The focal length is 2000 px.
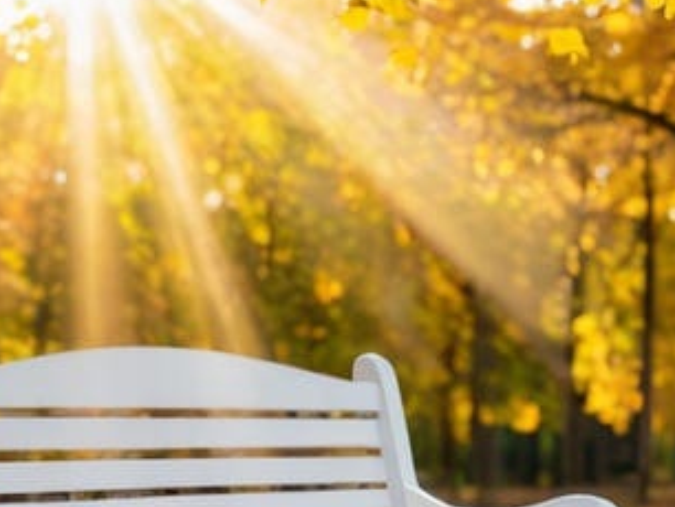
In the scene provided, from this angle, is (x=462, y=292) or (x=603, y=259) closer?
(x=462, y=292)

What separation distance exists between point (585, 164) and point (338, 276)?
3.81 meters

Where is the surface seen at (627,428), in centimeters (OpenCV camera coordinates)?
(719, 435, 4968)

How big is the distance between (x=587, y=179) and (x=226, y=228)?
536 centimetres

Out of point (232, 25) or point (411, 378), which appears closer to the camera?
point (232, 25)

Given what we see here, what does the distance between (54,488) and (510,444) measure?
5473 cm

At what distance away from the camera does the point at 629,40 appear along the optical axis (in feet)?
63.1

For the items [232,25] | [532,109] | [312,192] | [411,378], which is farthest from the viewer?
[411,378]

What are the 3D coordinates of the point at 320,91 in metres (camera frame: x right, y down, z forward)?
(-0.20, -1.93, 24.01)

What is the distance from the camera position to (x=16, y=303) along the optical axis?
29870 millimetres

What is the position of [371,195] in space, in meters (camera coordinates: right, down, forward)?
(0.45, -0.77, 26.76)

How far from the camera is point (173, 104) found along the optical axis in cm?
2586

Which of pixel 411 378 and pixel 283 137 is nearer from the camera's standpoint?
pixel 283 137

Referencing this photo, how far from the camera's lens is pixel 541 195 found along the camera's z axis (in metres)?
30.0

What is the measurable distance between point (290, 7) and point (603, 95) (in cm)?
394

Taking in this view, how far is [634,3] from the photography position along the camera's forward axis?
23.7 meters

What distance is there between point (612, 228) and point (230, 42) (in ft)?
39.0

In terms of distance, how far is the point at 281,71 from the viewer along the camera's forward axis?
24.5 meters

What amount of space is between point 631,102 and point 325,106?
412 cm

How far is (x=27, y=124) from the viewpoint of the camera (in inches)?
1019

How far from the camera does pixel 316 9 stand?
2278 cm

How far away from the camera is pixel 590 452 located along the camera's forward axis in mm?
45086

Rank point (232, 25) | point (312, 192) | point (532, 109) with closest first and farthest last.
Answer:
point (532, 109) → point (232, 25) → point (312, 192)
